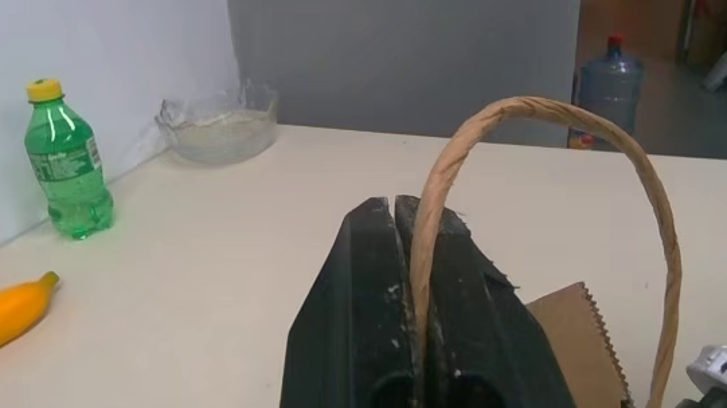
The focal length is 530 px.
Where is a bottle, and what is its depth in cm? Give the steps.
Location: (61, 142)
Edge pixels: (39, 79), (90, 233)
Apparent span = sqrt((90 - 39)**2 + (233 - 79)**2) = 162 px
Real span ~ 16.3 cm
Depth = focal length * real span / apparent span = 530 * 16.3 / 162 = 53.3 cm
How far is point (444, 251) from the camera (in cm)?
7.2
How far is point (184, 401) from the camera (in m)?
0.340
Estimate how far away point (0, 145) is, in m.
0.533
